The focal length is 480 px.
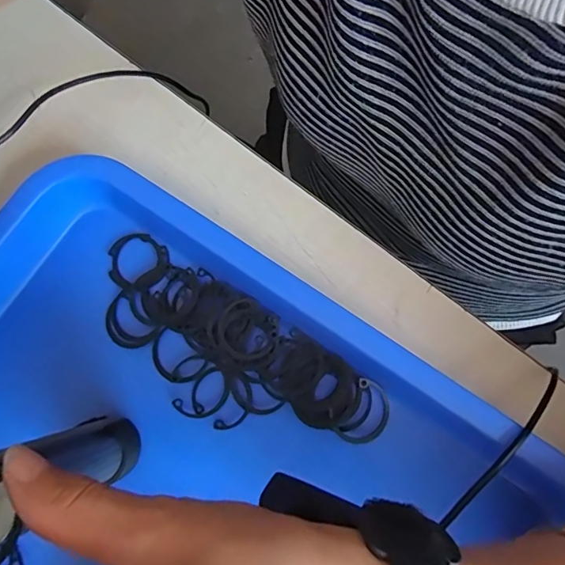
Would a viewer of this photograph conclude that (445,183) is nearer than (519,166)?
No

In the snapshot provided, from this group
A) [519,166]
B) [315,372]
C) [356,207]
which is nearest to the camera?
[519,166]

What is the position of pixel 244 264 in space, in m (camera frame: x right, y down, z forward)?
(-0.023, -0.012, 0.302)

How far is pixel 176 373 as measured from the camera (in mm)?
295

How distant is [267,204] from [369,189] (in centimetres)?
6.7

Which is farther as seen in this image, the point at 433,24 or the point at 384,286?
the point at 384,286

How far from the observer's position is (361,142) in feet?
0.850

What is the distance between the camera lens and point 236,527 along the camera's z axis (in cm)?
14.9

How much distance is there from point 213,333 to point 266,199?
0.094m

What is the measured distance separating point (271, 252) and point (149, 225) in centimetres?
8.0

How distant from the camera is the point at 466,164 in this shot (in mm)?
216

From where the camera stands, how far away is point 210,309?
0.297m

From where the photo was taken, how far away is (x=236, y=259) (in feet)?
0.993

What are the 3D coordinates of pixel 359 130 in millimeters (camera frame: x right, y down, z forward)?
(42, -82, 254)

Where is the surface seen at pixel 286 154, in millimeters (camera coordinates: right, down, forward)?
(4, -130, 482)

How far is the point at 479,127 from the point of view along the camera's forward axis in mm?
198

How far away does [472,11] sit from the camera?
0.547 ft

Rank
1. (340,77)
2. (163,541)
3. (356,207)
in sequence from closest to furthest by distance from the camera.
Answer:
1. (163,541)
2. (340,77)
3. (356,207)

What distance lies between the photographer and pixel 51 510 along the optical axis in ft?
0.497

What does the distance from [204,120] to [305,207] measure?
9.4 centimetres

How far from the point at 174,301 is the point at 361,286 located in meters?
0.118

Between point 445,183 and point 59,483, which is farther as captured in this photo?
point 445,183

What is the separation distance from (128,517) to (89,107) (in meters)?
0.286
